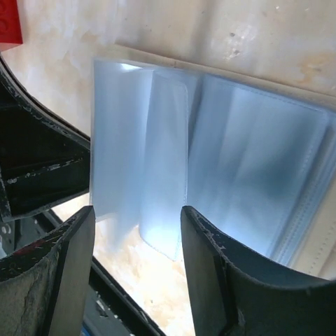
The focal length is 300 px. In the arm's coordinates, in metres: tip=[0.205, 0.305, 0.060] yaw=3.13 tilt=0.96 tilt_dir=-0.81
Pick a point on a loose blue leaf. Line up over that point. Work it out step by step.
Loose blue leaf: at (164, 161)
Spot straight below the gripper: (163, 202)
Gap right in the picture: about 0.003 m
Gap up in the picture: about 0.024 m
Picture right, in the arm's axes = (cos(yaw), sin(yaw)) = (cos(3.13), sin(3.13)) = (-1.000, 0.012)
Picture up, in the arm's axes = (-sin(yaw), cos(yaw)) = (-0.012, -1.000)
Move = gap right * picture right + gap up * picture up = 0.003 * (-1.000, 0.012) + 0.024 * (-0.012, -1.000) = (-0.003, -0.024) m
New position = tip + move = (0.205, 0.305) + (-0.003, -0.024) = (0.202, 0.281) m
Distance to move = sqrt((-0.003)^2 + (-0.024)^2) = 0.024 m
Lined up to begin with (within 0.02 m)? 0.024 >= 0.02, so no
